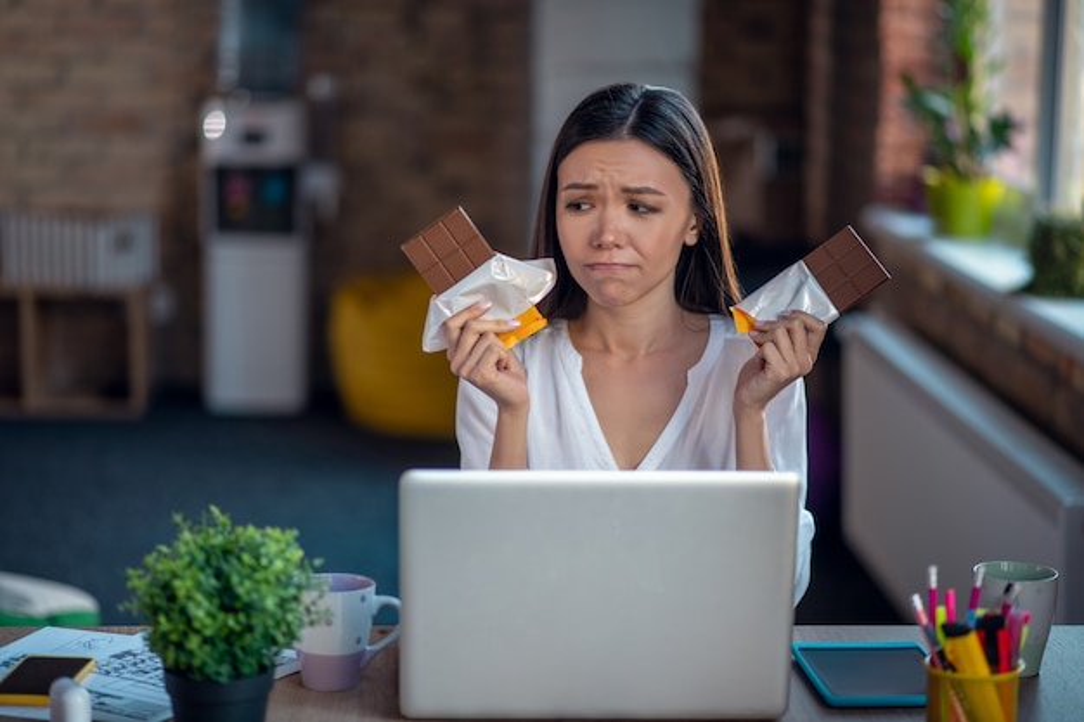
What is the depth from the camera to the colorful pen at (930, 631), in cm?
212.5
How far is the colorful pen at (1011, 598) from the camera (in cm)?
218.3
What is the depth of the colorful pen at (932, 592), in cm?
215.2
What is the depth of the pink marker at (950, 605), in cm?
214.7
